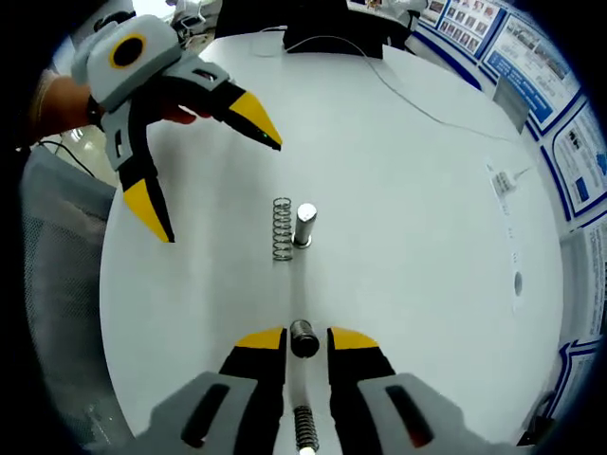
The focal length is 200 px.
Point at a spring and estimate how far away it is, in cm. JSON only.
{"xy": [281, 217], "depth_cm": 17.3}
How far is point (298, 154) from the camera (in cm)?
19.6
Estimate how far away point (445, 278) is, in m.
0.172
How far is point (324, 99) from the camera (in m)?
0.230
